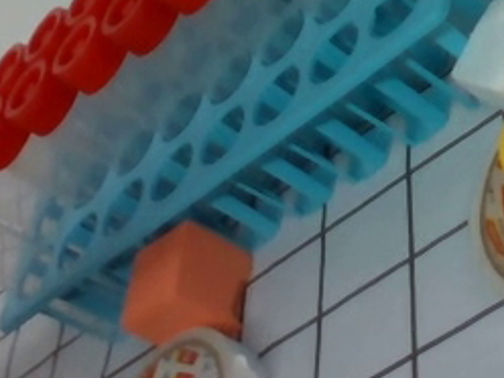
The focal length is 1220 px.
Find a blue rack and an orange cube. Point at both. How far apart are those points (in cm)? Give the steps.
Blue rack: pixel (316, 112), depth ≈ 40.4 cm
Orange cube: pixel (190, 275), depth ≈ 43.0 cm
Offset in the image plane ≈ 7.4 cm
Depth offset = 43.0 - 40.4 = 2.6 cm
Straight-line distance = √(offset in the image plane² + depth offset²) = √(7.4² + 2.6²) = 7.8 cm
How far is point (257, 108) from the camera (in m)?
0.430
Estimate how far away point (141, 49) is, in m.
0.429
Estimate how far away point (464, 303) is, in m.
0.367
